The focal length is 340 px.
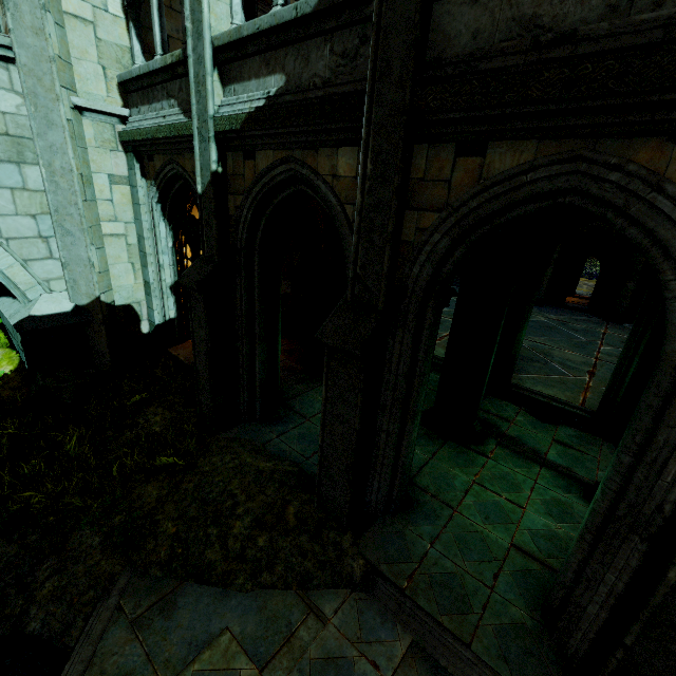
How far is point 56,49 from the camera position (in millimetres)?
5625

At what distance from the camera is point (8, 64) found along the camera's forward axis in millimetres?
5641

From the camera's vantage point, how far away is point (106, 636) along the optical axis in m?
3.57

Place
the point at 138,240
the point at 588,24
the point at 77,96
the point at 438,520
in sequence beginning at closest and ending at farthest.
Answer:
the point at 588,24, the point at 438,520, the point at 77,96, the point at 138,240

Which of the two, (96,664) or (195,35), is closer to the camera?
(96,664)

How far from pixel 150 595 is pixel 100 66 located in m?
8.71

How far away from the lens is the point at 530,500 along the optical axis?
5.50 m

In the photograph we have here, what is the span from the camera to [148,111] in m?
6.27

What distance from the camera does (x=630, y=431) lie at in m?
2.93

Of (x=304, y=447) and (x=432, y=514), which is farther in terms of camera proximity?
(x=304, y=447)

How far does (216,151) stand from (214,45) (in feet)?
4.10

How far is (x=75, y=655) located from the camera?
3.48 meters

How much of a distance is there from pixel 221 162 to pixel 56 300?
4.68m

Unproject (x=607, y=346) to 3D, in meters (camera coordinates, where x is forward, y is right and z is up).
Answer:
(12.16, 9.71, -0.32)

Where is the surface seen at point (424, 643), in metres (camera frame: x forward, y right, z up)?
(3.72, 0.95, -3.36)

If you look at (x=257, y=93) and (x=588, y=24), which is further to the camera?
(x=257, y=93)

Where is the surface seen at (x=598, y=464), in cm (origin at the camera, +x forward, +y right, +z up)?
(643, 495, -240)

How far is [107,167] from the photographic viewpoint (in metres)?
6.83

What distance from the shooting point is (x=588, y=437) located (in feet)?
23.6

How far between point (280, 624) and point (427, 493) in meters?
2.76

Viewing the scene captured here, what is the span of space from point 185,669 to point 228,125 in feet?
20.7

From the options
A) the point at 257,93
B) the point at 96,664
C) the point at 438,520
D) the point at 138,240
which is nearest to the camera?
the point at 96,664

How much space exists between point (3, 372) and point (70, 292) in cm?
235
